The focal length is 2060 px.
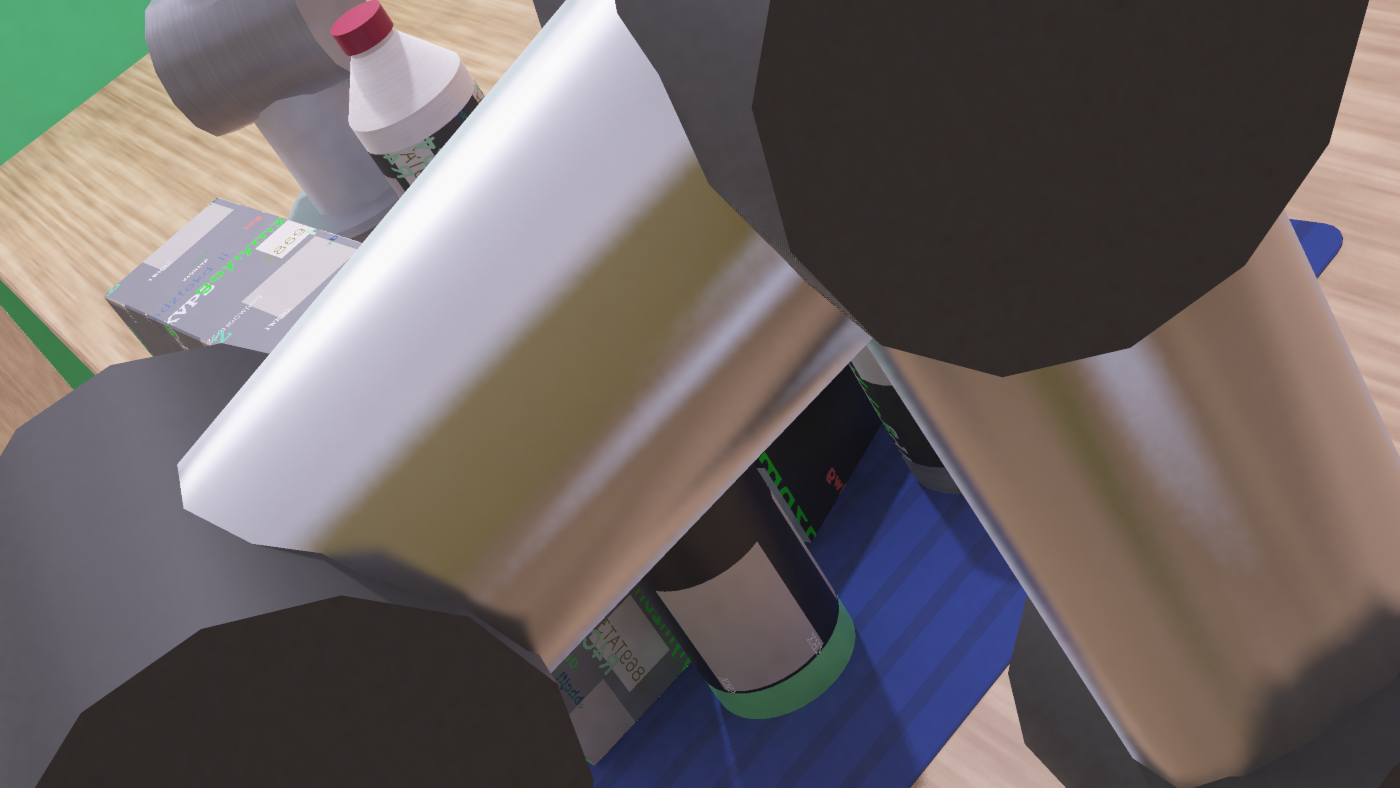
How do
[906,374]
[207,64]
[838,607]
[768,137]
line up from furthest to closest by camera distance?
1. [207,64]
2. [838,607]
3. [906,374]
4. [768,137]

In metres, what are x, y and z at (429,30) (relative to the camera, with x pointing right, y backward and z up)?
(-0.190, -1.448, 0.256)

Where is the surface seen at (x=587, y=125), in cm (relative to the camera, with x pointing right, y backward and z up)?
(-1.8, -33.0, 4.3)

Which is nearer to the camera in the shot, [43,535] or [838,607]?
[43,535]

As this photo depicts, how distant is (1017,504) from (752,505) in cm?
34.2

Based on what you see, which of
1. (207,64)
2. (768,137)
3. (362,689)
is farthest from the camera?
(207,64)

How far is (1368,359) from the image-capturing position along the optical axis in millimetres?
754

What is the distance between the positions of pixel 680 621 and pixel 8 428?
2.732 meters

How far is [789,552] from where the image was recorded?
2.424ft

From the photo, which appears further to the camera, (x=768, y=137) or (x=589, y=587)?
(x=589, y=587)

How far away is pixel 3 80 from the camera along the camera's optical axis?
5.449ft

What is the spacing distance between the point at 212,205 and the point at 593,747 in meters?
0.265

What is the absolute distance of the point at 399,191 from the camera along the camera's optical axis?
110.0 cm

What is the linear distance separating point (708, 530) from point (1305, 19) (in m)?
0.420

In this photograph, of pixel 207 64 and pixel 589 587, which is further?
pixel 207 64

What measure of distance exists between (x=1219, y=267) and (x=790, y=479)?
49.3 cm

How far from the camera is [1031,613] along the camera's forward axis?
1.600ft

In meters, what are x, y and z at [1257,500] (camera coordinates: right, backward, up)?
(0.101, -0.374, -0.019)

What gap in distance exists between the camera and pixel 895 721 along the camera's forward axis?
0.731 metres

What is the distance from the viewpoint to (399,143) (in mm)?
1070

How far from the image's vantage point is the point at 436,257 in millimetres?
344

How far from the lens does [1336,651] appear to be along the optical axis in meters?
0.398

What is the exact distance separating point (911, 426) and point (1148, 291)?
46.6 cm
